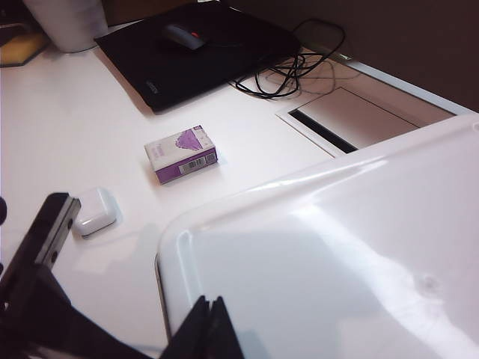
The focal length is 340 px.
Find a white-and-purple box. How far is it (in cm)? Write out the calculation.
Location: (182, 153)
Endpoints: (151, 165), (212, 142)
Size in the image = √((212 - 151)² + (165 - 142)²) = 65 px
Physical size ≈ 7.5 cm
Depth = focal length · physical size / size in the image = 340 · 7.5 / 65 = 39.2 cm
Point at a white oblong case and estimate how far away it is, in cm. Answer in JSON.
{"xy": [96, 211], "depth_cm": 36.0}
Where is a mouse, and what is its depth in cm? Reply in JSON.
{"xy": [183, 34], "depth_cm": 60.8}
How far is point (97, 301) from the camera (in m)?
0.308
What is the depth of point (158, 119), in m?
0.510
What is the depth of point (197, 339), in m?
0.082
